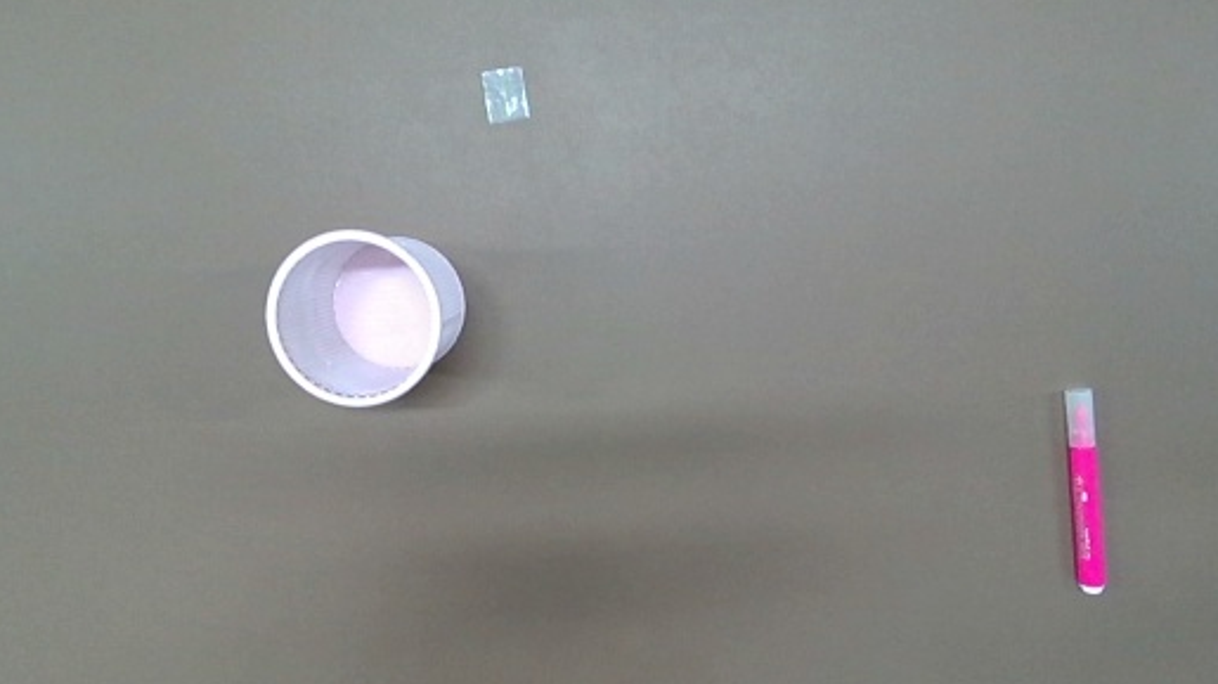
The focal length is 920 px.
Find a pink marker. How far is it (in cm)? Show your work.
Pixel: (1086, 495)
Endpoints: (1078, 388), (1094, 594)
Size in pixels = sqrt((1094 - 1078)^2 + (594 - 388)^2) = 207 px
Real size ≈ 13.5 cm
Depth = focal length * real size / size in pixels = 920 * 13.5 / 207 = 60.0 cm
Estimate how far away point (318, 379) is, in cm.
49.6
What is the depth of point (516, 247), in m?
0.556
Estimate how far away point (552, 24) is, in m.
0.526
